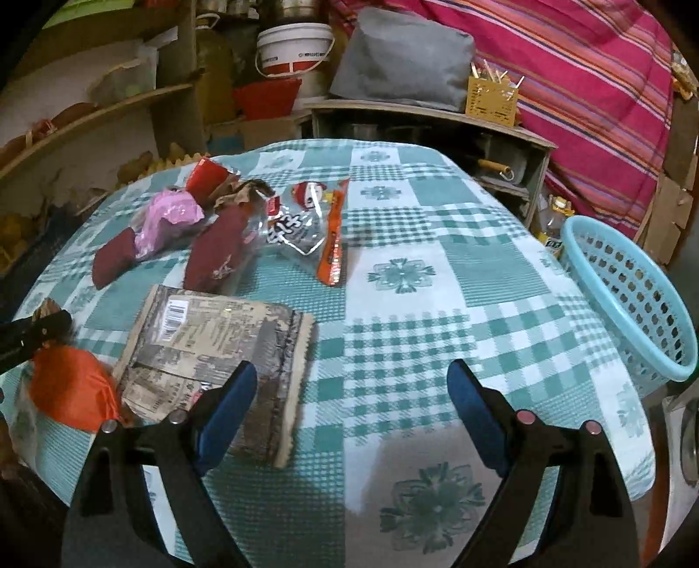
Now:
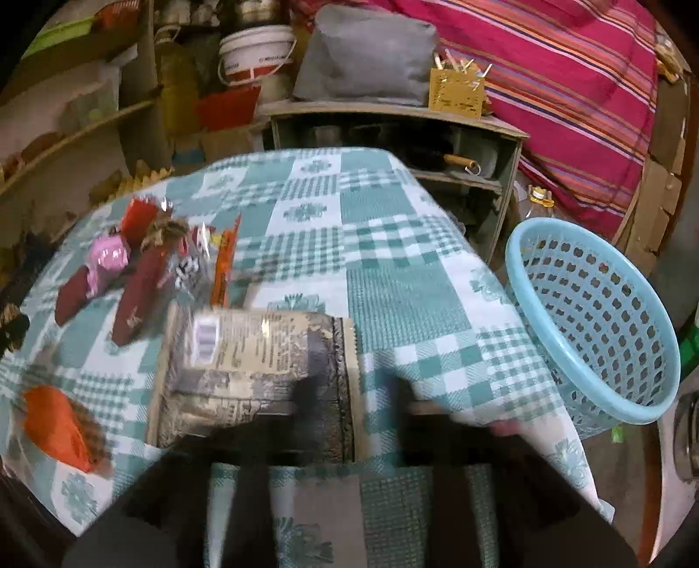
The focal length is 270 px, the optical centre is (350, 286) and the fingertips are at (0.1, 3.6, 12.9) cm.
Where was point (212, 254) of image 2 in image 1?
[324, 210]
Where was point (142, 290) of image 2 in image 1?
[230, 243]
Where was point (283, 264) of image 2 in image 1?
[377, 233]
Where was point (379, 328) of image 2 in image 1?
[481, 288]
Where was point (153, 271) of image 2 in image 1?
[237, 228]
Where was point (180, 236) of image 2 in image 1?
[265, 197]
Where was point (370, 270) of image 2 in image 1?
[460, 243]
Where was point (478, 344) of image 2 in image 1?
[558, 304]
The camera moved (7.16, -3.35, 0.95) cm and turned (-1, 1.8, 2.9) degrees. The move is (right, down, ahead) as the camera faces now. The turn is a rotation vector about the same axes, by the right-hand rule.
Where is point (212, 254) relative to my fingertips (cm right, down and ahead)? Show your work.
Match in image 1: (324, 210)
Lens distortion: too large to triangulate
Estimated depth ≈ 17.9 cm
Right of the camera ≈ -10.2 cm
Down from the camera ≈ -2.3 cm
Offset = (right, down, depth) - fingertips = (-10.2, -2.3, 17.9) - (0.1, 3.6, 12.9) = (-10.3, -5.9, 5.0) cm
If I closed now, would that point be between the fingertips? no
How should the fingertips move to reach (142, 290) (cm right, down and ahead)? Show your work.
Match in image 1: (230, 243)
Lens distortion: too large to triangulate
Estimated depth ≈ 16.5 cm
Right of the camera ≈ -16.3 cm
Down from the camera ≈ 0.3 cm
Offset = (right, down, depth) - fingertips = (-16.3, 0.3, 16.5) - (0.1, 3.6, 12.9) = (-16.4, -3.3, 3.6) cm
If I closed now, would that point be between the fingertips? no
